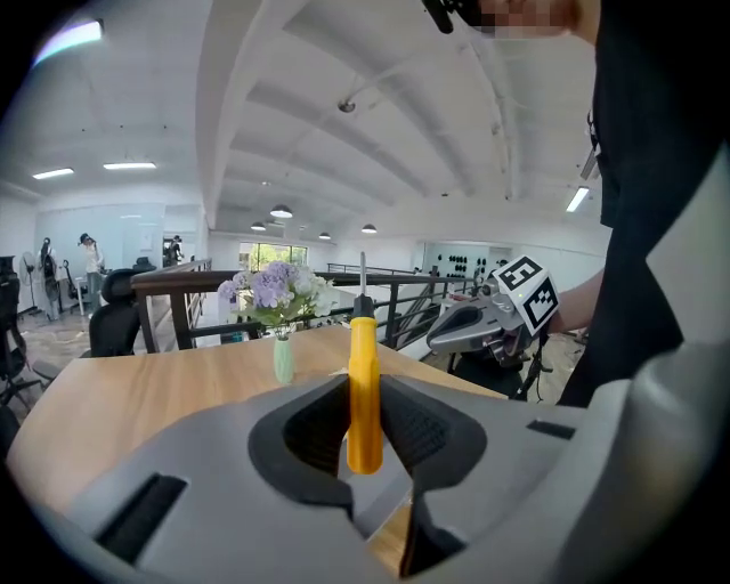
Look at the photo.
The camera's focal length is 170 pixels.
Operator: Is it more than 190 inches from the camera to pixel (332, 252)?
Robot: yes
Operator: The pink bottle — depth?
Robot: no pink bottle visible
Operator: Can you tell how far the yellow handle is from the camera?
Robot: 4.2 inches
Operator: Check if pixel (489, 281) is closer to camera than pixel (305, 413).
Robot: no
